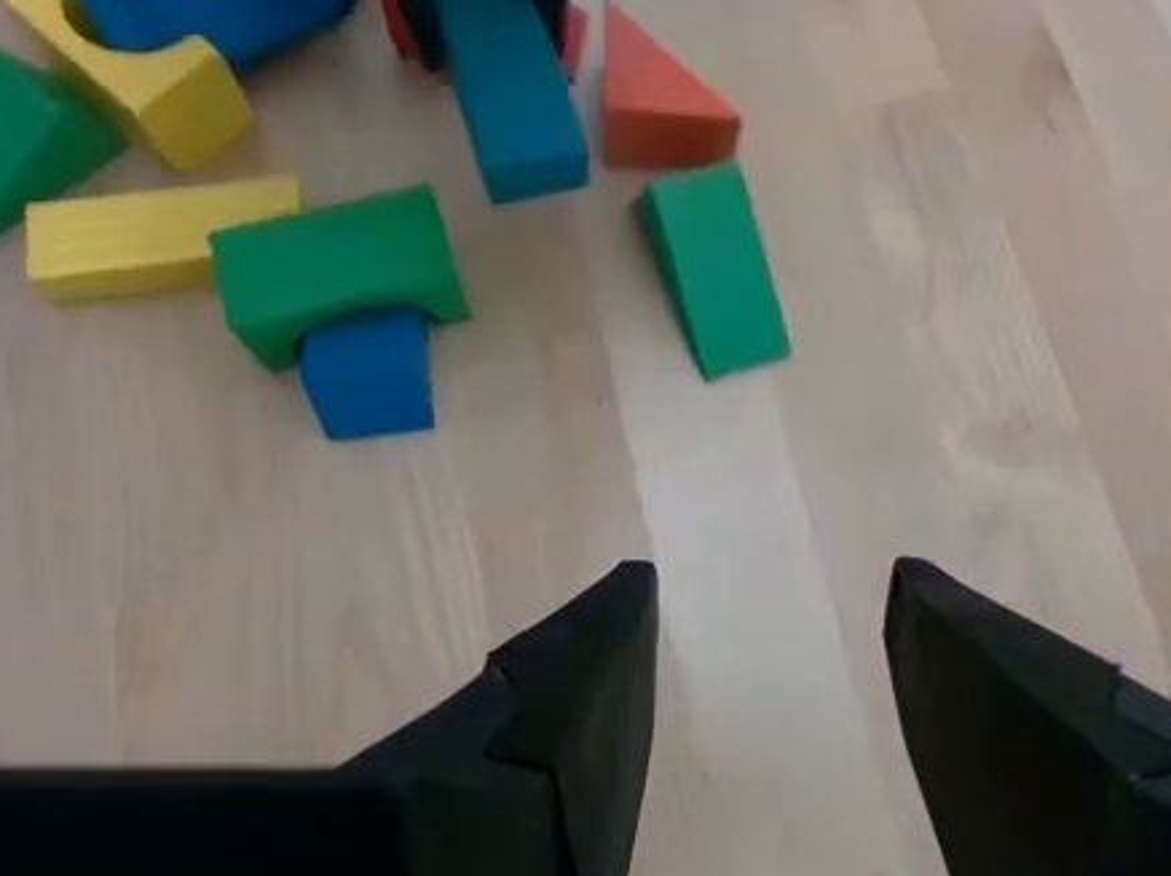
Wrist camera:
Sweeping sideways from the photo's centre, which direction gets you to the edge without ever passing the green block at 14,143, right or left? right
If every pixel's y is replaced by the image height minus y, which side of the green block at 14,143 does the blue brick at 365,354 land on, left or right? right
